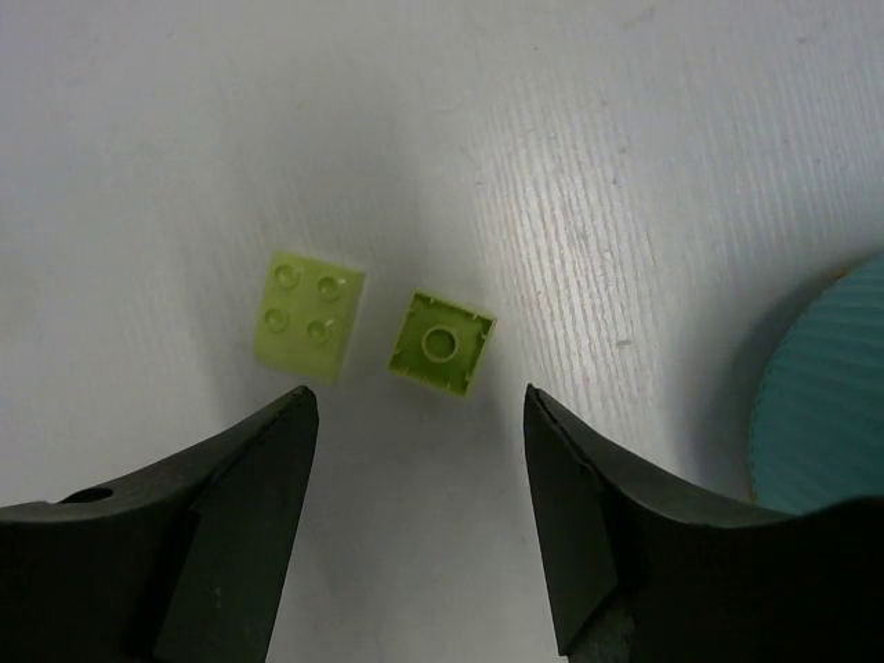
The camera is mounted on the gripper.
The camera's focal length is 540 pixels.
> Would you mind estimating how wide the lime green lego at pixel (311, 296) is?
3.3 cm or so.
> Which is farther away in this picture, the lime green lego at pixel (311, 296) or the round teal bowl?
My answer is the lime green lego.
